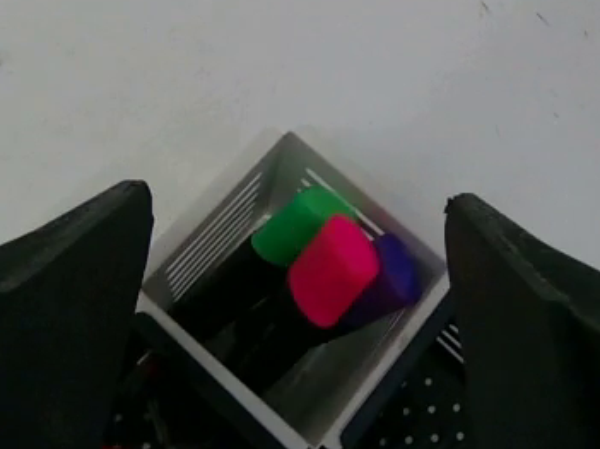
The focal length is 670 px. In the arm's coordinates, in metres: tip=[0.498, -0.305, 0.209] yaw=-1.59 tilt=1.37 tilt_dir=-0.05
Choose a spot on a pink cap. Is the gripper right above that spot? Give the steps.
Pink cap: pixel (330, 274)
Going straight down, the gripper lands at: (257, 320)
Gap right in the image ≈ 0.022 m
Gap up in the image ≈ 0.008 m
Image right, in the arm's axes = (cos(yaw), sin(yaw)) = (cos(-1.59), sin(-1.59)) = (-0.019, -1.000)
Image up, in the arm's axes = (-sin(yaw), cos(yaw)) = (1.000, -0.019)
Move = gap right × image right + gap up × image up = 0.022 × (-0.019, -1.000) + 0.008 × (1.000, -0.019) = (0.008, -0.022) m
Goal = tip + move = (0.498, -0.305) + (0.008, -0.022) = (0.506, -0.327) m
Distance to move = √(0.008² + (-0.022)²) = 0.023 m
Lined up (within 0.02 m)? 0.023 ≥ 0.02, so no
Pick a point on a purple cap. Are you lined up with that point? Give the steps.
Purple cap: pixel (395, 291)
Going straight down, the gripper lands at: (257, 320)
Gap right in the image ≈ 0.044 m
Gap up in the image ≈ 0.004 m
Image right, in the arm's axes = (cos(yaw), sin(yaw)) = (cos(-1.59), sin(-1.59)) = (-0.019, -1.000)
Image up, in the arm's axes = (-sin(yaw), cos(yaw)) = (1.000, -0.019)
Move = gap right × image right + gap up × image up = 0.044 × (-0.019, -1.000) + 0.004 × (1.000, -0.019) = (0.003, -0.044) m
Goal = tip + move = (0.498, -0.305) + (0.003, -0.044) = (0.501, -0.349) m
Distance to move = √(0.003² + (-0.044)²) = 0.044 m
Lined up (within 0.02 m)? 0.044 ≥ 0.02, so no
